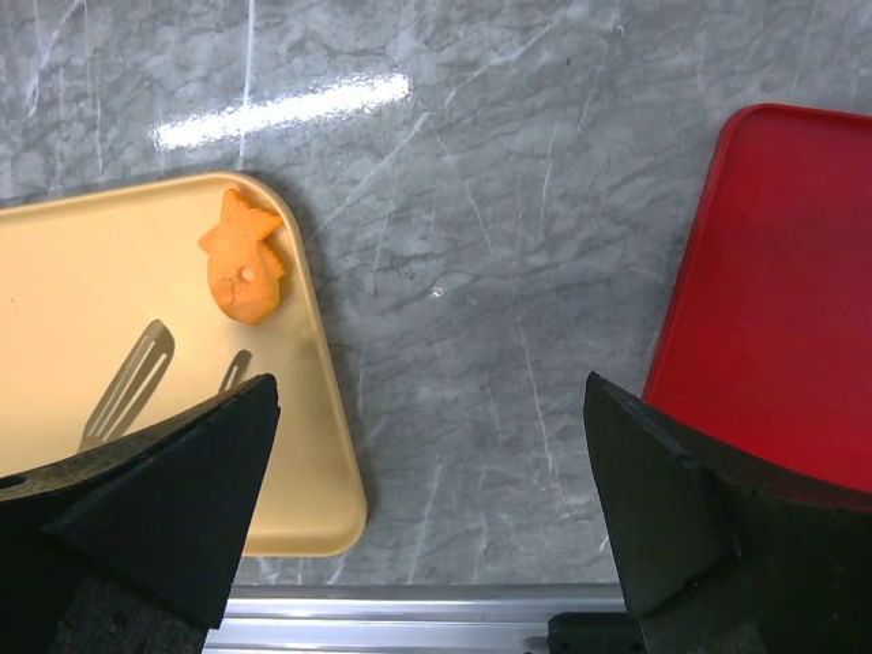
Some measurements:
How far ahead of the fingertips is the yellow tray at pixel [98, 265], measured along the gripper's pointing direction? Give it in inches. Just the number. 4.8
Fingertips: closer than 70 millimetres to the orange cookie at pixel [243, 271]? No.
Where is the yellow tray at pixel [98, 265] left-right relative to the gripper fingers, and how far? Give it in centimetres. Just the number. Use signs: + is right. -18.1
